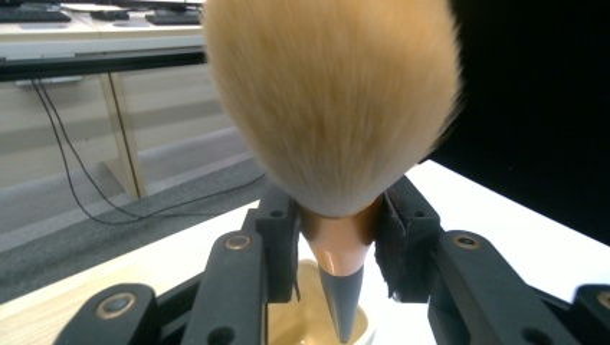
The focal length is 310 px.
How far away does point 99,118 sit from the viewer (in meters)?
1.158

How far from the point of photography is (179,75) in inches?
50.97

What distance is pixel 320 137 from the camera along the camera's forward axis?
0.061 m

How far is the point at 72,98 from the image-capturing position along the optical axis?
42.02 inches

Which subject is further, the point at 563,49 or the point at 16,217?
the point at 16,217

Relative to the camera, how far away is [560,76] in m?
0.768

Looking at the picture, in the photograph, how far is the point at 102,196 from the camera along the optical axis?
51.16 inches

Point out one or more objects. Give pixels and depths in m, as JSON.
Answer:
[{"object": "large brush", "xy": [331, 101], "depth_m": 0.057}]

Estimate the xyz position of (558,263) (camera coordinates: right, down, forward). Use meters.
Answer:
(0.342, 0.124, 0.418)

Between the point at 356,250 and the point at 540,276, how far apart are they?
0.429 meters

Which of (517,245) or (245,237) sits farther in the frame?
(517,245)

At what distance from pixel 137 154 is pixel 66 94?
35.0 cm

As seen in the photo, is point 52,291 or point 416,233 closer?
point 416,233

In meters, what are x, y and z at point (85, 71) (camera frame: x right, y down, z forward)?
(-0.528, -0.244, 0.744)

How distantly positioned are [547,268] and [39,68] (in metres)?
1.012

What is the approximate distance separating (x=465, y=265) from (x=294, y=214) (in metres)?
0.042

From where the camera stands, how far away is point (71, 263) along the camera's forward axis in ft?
3.648

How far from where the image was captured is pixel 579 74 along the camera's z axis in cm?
73.2
